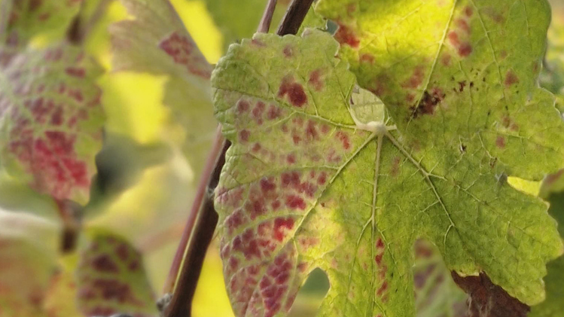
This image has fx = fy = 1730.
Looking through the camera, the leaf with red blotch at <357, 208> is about 20.1 in away.
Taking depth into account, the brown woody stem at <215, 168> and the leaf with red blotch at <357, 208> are 2.6 in apart.
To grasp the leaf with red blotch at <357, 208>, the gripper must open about 4.5 in.
